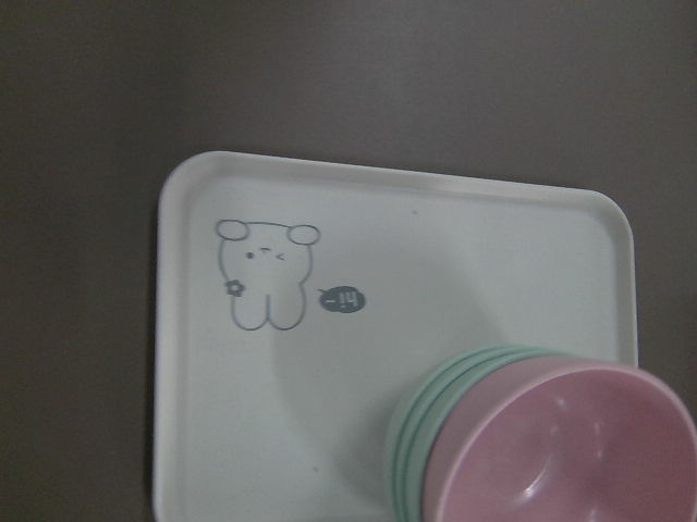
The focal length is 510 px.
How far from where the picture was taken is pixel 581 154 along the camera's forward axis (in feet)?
1.175

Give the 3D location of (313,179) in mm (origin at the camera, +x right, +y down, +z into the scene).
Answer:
(-22, -51, 306)

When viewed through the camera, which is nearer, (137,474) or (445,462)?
(445,462)

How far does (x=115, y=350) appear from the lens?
0.271m

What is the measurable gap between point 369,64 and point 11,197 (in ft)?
0.716

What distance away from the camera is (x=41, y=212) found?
267 millimetres

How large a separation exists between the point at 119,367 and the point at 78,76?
0.525 ft

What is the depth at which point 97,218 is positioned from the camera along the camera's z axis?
0.897 ft

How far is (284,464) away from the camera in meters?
0.289

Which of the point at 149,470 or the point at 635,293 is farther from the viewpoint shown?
the point at 635,293

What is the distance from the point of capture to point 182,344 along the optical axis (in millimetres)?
279

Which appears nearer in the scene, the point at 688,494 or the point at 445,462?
the point at 445,462

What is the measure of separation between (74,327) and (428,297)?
0.202m

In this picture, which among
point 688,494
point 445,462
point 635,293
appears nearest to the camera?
point 445,462

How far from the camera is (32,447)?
25.7 cm

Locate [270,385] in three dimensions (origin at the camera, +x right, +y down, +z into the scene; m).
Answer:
(-0.045, 0.070, 0.291)

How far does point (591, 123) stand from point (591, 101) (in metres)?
0.016

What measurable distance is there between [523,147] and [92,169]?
0.270m

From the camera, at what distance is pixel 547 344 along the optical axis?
1.114 feet

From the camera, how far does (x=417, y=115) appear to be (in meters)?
0.327

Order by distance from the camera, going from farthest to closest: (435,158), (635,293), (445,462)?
(635,293)
(435,158)
(445,462)

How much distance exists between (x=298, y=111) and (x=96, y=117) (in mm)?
113

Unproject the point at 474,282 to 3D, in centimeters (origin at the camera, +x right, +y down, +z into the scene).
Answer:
(8.1, 1.2, 32.9)
